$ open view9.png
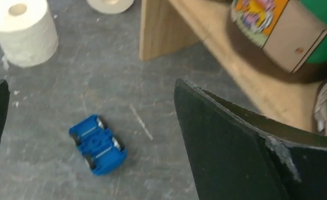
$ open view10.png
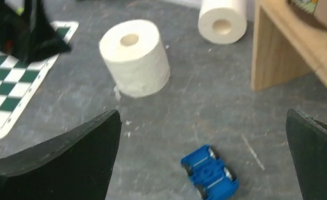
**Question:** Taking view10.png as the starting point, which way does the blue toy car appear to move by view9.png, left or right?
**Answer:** left

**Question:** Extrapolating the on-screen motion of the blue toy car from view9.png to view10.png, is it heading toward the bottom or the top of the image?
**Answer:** the bottom

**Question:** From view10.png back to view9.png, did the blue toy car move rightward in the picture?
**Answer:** no

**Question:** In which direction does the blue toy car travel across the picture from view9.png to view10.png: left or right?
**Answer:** right

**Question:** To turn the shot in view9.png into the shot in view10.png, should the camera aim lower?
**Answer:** no

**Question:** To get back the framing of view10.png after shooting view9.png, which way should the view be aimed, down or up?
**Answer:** up

